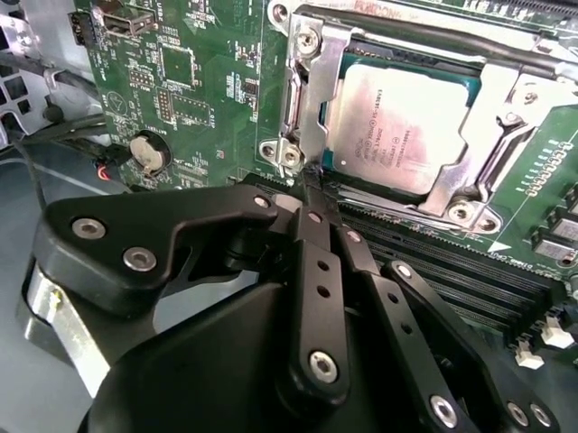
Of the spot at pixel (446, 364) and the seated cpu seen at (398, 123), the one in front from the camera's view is the spot at pixel (446, 364).
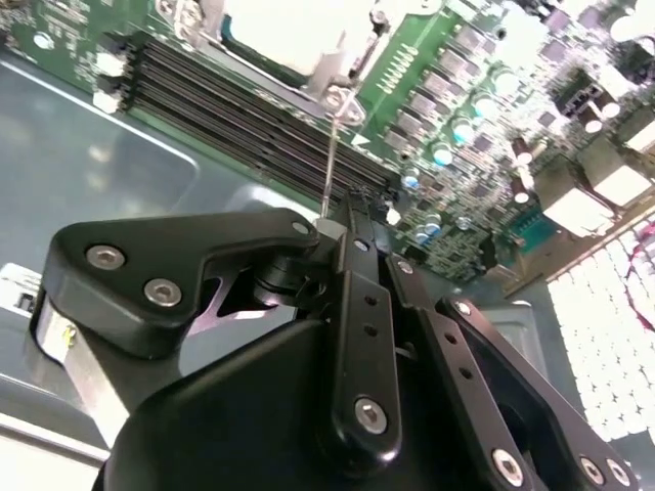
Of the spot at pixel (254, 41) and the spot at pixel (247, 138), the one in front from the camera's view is the spot at pixel (254, 41).
